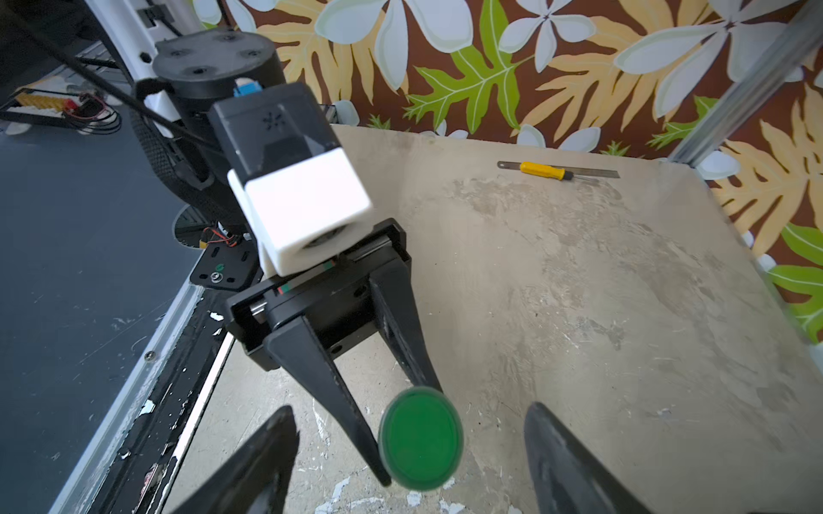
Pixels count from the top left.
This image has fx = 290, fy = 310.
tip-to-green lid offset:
right 0.004 metres, down 0.018 metres, forward 0.009 metres
